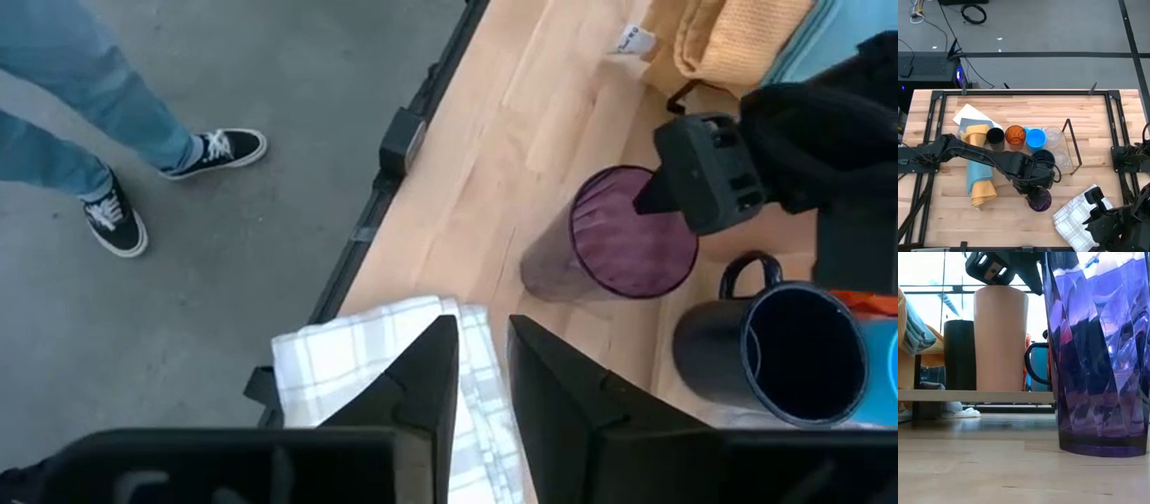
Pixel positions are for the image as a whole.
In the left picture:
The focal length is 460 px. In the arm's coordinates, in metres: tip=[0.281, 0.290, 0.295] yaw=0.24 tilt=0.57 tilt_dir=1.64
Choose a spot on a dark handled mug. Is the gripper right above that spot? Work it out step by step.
Dark handled mug: at (786, 348)
Spot straight below the gripper: (420, 343)
Error right in the image ≈ 0.307 m
Error up in the image ≈ -0.005 m
Image right, in the arm's axes = (cos(yaw), sin(yaw)) = (cos(0.24), sin(0.24)) = (0.971, 0.238)
Image up, in the arm's axes = (-sin(yaw), cos(yaw)) = (-0.238, 0.971)
Move = error right × image right + error up × image up = 0.307 × (0.971, 0.238) + (-0.005) × (-0.238, 0.971) = (0.299, 0.068) m
Goal = tip + move = (0.281, 0.290) + (0.299, 0.068) = (0.580, 0.358) m
Length of the move = √(0.299² + 0.068²) = 0.307 m
Lined up (within 0.02 m)? 0.307 ≥ 0.02, so no
